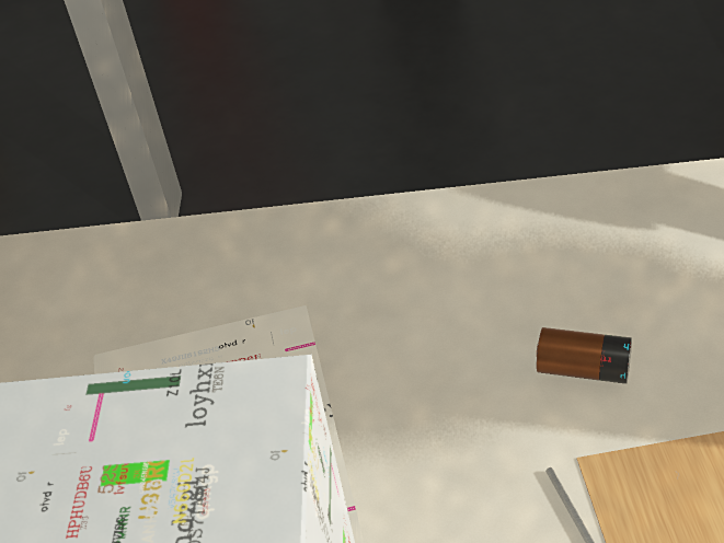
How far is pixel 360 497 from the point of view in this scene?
0.558 meters

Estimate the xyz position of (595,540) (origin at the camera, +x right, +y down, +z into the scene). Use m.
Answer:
(0.116, 0.133, 0.522)

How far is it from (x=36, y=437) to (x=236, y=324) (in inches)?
14.68

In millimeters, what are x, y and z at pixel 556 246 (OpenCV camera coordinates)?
(125, -16, 680)

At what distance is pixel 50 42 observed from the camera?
2.488 metres

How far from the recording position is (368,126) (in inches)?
82.04

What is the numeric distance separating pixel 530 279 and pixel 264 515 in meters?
0.463

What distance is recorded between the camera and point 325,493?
25.2 cm

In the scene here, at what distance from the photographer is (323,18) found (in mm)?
2414

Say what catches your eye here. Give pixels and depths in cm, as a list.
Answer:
- battery (584, 355): 58.1 cm

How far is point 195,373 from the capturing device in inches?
9.81

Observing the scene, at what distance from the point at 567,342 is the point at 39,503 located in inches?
15.86

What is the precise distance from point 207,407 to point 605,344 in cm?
37.9

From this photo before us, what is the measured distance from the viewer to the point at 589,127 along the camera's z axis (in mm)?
1994

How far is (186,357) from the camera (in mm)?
599
